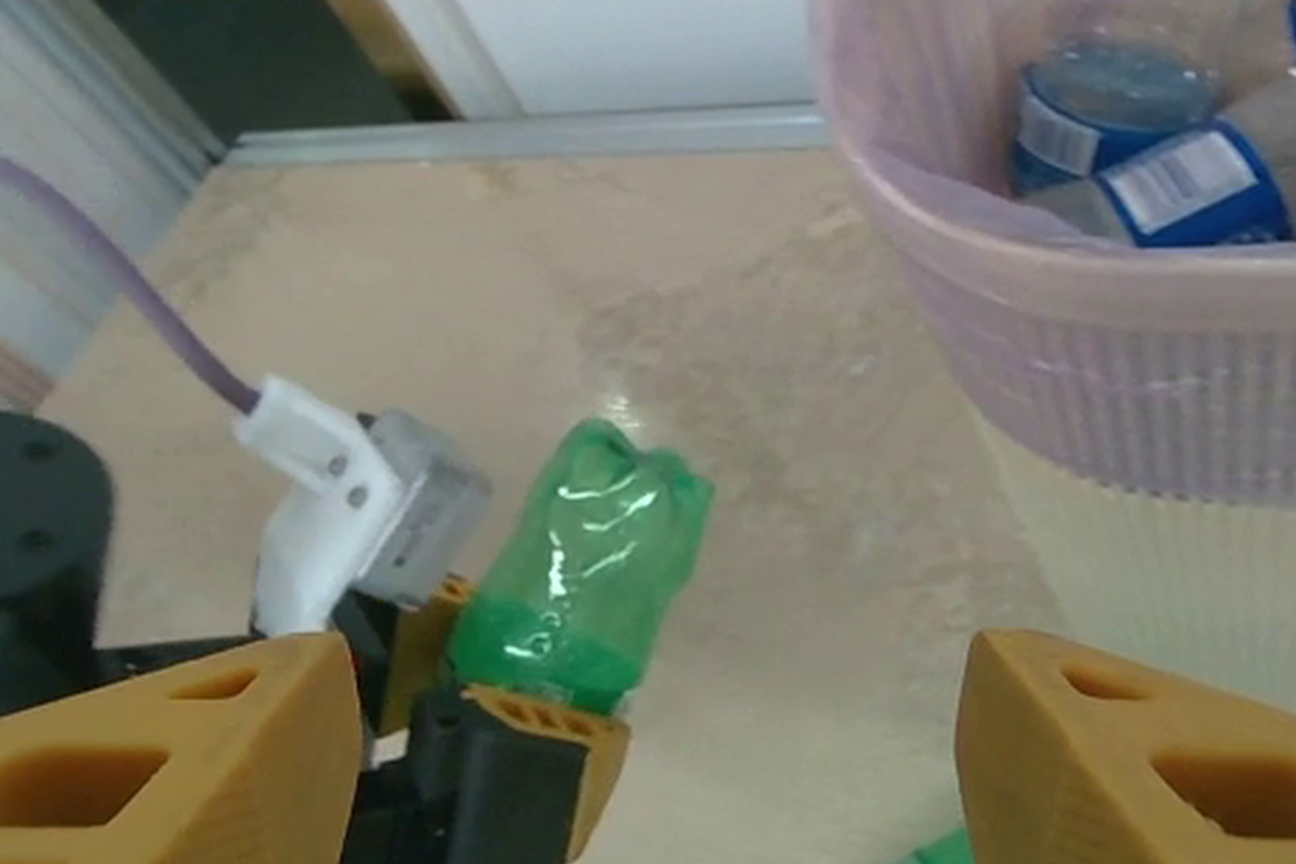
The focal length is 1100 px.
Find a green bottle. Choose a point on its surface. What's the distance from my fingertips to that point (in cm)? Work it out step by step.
Where the fingertips would meet: at (659, 681), depth ~ 9.4 cm
Green bottle: at (561, 620), depth ~ 32.5 cm
Forward = object depth - fingertip depth = 32.5 - 9.4 = 23.1 cm
Right of the fingertips ~ -2.7 cm
Down from the fingertips ~ 6.5 cm
Total distance = sqrt(forward**2 + right**2 + down**2) = sqrt(23.1**2 + (-2.7)**2 + 6.5**2) = 24.1 cm
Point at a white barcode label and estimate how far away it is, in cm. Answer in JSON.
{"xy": [1194, 174], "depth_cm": 32.2}
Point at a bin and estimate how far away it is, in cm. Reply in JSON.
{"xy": [1275, 458], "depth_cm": 22.3}
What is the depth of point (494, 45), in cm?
87.5
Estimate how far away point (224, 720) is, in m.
0.074
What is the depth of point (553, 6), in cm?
81.6
